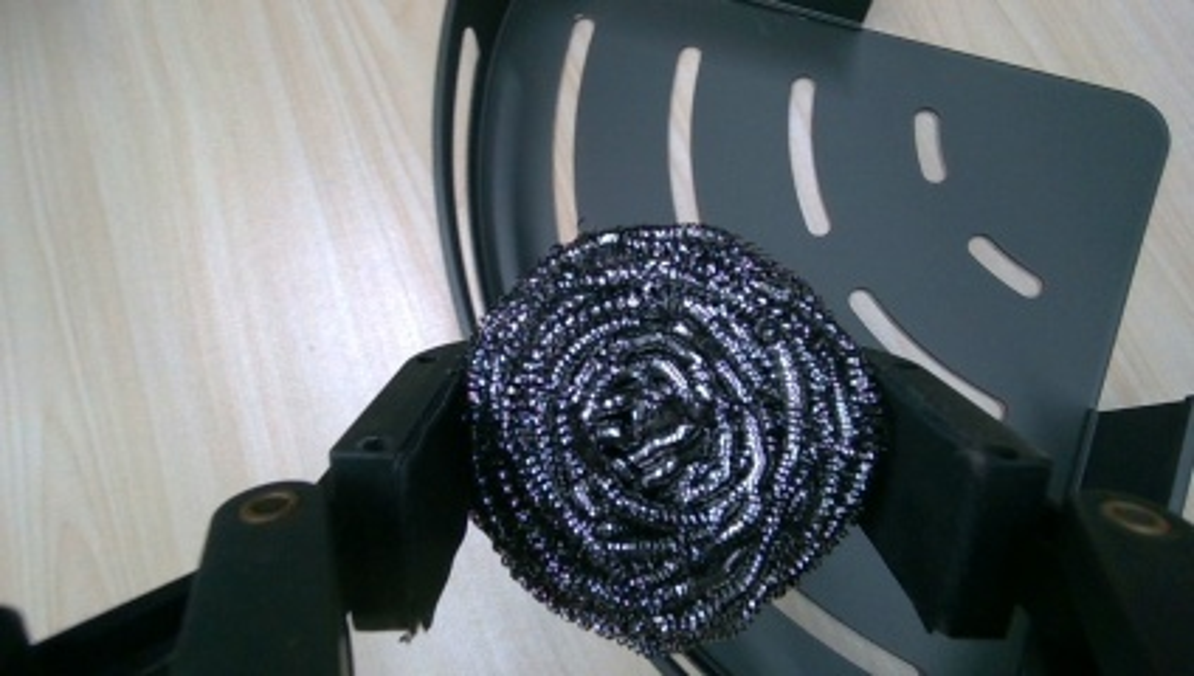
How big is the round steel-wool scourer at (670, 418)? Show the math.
Physical size: about 5.4 cm
Endpoints: (513, 576), (804, 285)
Size in the image = sqrt((804 - 513)^2 + (576 - 285)^2) = 412 px
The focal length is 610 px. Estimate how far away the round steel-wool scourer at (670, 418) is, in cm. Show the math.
Depth = focal length * physical size / size in the image = 610 * 5.4 / 412 = 8.0 cm
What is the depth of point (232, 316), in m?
0.219
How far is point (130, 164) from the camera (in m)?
0.235
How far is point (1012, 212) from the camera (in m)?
0.190
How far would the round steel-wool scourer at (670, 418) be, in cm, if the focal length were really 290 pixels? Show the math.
Depth = focal length * physical size / size in the image = 290 * 5.4 / 412 = 3.8 cm
